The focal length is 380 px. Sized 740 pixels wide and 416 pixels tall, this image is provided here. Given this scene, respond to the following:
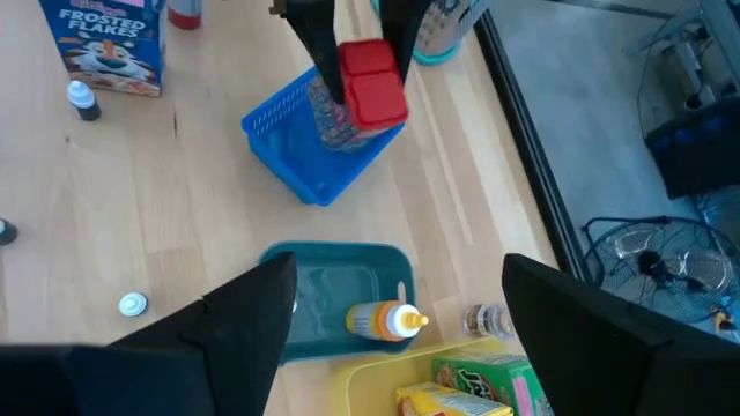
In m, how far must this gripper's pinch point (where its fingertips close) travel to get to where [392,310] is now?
0.23

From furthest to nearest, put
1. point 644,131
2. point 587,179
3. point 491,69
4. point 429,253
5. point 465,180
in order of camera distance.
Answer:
point 644,131 → point 587,179 → point 491,69 → point 465,180 → point 429,253

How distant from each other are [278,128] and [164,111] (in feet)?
0.37

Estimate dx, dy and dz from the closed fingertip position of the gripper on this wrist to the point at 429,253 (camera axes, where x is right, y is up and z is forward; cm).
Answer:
(6.5, -3.9, 35.8)

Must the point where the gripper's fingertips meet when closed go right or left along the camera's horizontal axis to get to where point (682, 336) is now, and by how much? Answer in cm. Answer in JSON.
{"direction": "right", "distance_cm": 4.1}

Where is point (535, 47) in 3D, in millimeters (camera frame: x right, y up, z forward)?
(985, 937, 2201)

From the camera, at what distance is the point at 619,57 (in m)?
2.62

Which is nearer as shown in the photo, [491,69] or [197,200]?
[197,200]

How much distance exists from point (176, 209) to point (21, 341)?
14.7 centimetres

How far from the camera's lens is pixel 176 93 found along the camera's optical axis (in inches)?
15.17

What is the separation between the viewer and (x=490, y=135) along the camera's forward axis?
0.58 metres

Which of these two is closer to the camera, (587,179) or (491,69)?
(491,69)

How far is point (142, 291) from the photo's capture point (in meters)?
0.33

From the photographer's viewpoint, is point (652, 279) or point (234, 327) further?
point (652, 279)

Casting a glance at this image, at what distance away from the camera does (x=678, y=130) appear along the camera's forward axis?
2323 millimetres

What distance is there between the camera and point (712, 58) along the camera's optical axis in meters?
2.46

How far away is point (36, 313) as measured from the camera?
29.0 centimetres

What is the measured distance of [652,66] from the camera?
2.80 m

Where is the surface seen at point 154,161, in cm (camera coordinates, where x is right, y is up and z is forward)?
(-20.5, 4.4, 35.8)

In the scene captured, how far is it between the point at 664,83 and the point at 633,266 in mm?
2020

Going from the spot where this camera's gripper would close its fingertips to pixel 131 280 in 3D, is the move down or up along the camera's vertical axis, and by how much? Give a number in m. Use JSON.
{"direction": "down", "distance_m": 0.045}

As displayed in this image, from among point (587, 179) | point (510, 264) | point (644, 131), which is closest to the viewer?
point (510, 264)

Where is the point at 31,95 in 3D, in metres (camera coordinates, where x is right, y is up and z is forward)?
(-0.297, 0.099, 0.329)

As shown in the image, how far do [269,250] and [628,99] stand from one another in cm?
293.1

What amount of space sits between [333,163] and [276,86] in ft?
0.37

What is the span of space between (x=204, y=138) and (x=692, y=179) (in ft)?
9.44

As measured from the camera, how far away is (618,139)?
2311 millimetres
